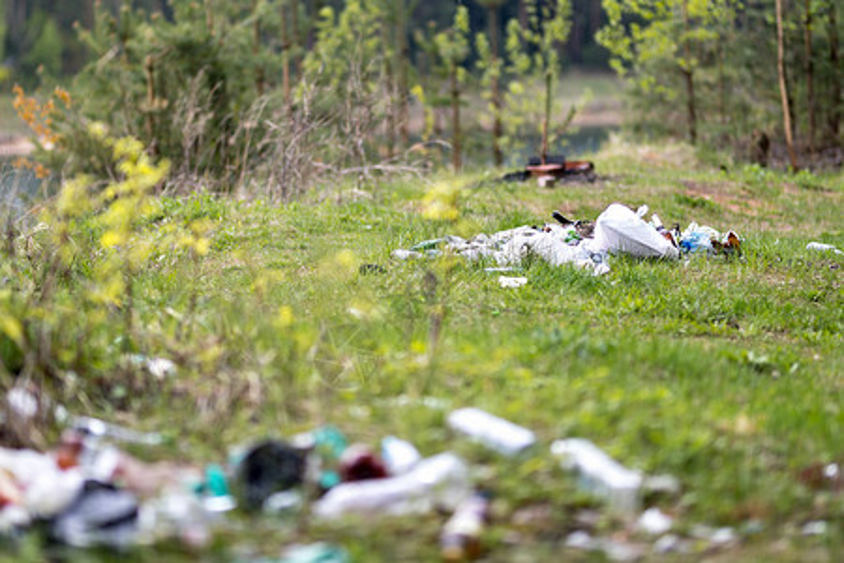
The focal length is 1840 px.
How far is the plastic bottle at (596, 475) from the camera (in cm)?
646.9
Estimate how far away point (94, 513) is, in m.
5.809
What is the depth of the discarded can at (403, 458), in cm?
668.2
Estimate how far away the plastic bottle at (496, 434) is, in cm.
683.6
